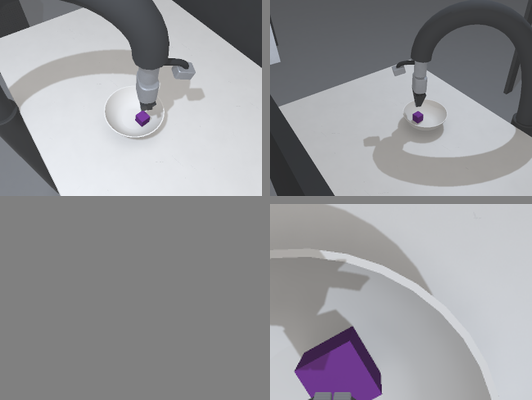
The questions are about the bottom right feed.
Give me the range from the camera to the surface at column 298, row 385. The surface at column 298, row 385 lies at roughly 0.213 m from the camera.
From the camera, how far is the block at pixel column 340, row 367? The block at pixel column 340, row 367 lies at roughly 0.181 m from the camera.
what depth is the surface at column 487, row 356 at From where the picture was taken, the surface at column 487, row 356 is about 0.221 m away.
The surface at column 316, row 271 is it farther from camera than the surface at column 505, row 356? No.
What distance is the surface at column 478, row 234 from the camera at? The camera sees the surface at column 478, row 234 at a depth of 0.210 m.
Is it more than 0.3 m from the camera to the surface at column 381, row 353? No.
